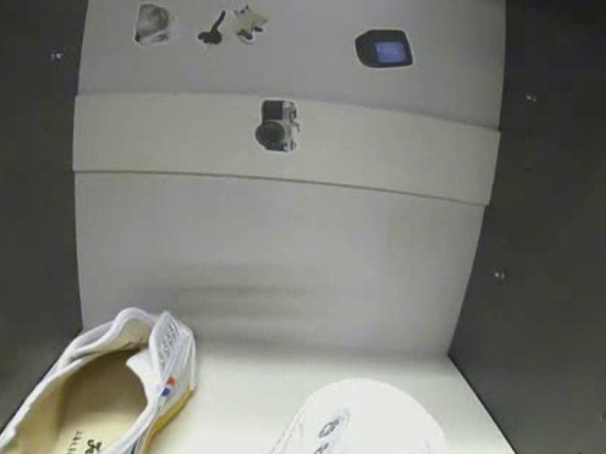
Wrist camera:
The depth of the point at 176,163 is 35.3 cm.
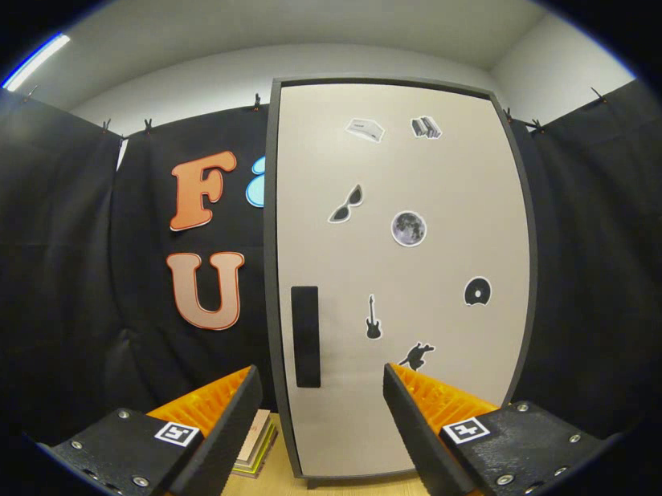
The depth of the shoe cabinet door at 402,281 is 30.1 cm.
